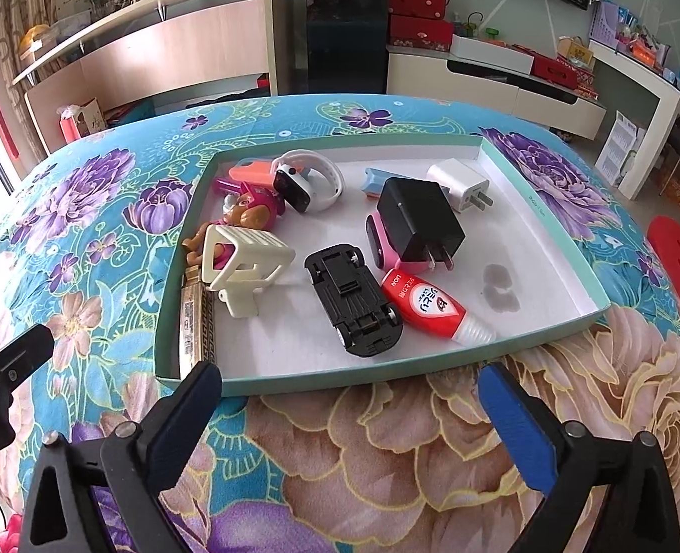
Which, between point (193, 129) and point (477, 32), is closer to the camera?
point (193, 129)

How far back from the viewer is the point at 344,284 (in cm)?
17.2

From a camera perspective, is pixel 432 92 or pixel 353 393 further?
pixel 432 92

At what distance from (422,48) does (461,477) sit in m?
1.58

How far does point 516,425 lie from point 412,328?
0.358 ft

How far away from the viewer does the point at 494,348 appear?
14.9cm

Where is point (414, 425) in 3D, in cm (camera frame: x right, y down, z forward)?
(3.9, 7.9, 14.6)

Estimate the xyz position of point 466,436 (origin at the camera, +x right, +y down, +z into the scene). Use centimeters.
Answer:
(6.8, 8.6, 13.9)

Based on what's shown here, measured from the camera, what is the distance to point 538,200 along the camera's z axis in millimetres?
223

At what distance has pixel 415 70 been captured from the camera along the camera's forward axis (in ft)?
3.52

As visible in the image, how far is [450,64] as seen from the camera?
3.450ft

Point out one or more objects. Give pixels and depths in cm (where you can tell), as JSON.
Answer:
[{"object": "black charger", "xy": [418, 226], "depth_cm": 17.1}, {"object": "watch", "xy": [309, 180]}, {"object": "white charger", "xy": [463, 182], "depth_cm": 23.3}, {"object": "shallow teal-rimmed tray", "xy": [348, 379], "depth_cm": 15.0}, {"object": "black toy car", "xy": [353, 300], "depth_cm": 16.9}, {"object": "red tube", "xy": [422, 302], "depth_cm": 17.2}]

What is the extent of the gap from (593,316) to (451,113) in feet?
1.14

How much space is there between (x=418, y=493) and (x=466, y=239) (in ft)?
0.60

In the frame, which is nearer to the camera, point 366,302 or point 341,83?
point 366,302

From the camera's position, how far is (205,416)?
0.09 meters

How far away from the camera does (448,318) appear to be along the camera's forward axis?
16.6 cm

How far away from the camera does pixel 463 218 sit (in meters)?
0.24
